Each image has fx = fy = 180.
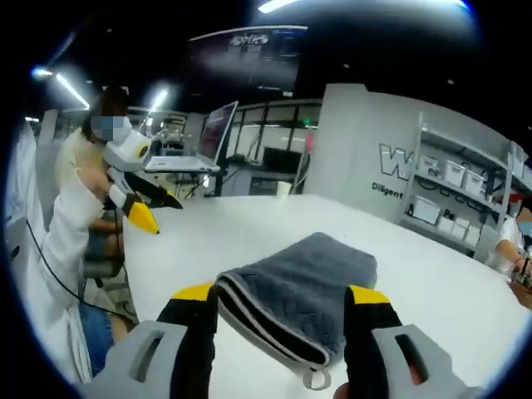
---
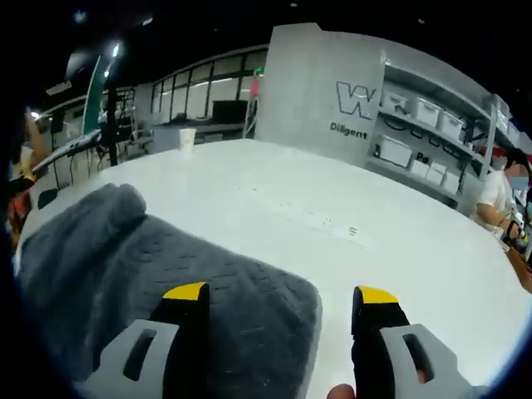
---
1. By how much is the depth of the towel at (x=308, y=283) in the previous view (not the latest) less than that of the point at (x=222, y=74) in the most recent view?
279.4 cm
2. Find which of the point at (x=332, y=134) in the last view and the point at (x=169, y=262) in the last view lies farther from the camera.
the point at (x=332, y=134) in the last view
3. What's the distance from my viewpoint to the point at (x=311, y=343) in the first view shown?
about 13.5 cm
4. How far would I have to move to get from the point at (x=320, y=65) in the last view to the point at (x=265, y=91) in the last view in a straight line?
about 95.2 cm
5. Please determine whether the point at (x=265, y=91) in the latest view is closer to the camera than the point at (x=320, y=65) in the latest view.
no
